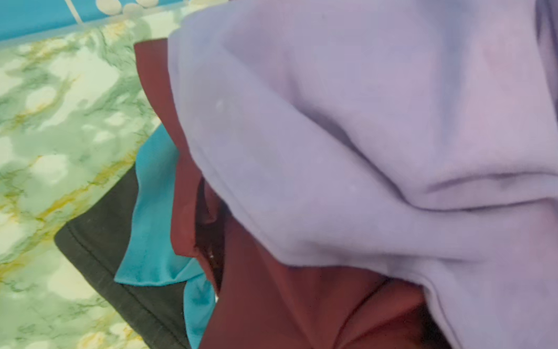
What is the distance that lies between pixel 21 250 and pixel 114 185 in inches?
3.42

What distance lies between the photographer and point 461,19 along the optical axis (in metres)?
0.101

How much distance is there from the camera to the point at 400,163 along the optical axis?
90 millimetres

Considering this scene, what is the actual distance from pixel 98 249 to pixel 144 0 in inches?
10.77

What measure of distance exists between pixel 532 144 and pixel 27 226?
1.195 ft

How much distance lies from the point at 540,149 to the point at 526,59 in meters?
0.027

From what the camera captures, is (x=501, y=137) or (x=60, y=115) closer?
(x=501, y=137)

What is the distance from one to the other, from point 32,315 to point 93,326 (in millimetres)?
49

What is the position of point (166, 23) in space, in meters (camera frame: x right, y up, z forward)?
(-0.117, 0.151, 0.389)

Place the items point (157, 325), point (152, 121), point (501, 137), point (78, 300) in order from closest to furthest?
1. point (501, 137)
2. point (157, 325)
3. point (78, 300)
4. point (152, 121)

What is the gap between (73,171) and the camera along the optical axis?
336 mm

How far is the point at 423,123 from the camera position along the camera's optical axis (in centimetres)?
9.1

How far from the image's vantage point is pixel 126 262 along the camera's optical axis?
28.5 cm

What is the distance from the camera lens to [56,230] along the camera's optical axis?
1.040 feet

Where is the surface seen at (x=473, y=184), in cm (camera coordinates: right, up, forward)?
(5.4, -0.3, 9.0)

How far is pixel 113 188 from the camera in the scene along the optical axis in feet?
1.024

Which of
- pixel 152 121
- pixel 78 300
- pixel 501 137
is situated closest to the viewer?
pixel 501 137

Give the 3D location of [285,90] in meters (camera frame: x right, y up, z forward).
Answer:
(0.003, 0.023, 0.104)

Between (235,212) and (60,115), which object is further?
(60,115)

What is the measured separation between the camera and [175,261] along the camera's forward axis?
0.891 ft

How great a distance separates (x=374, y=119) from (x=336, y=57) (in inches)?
0.90

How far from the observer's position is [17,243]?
31.7 cm

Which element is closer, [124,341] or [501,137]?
[501,137]
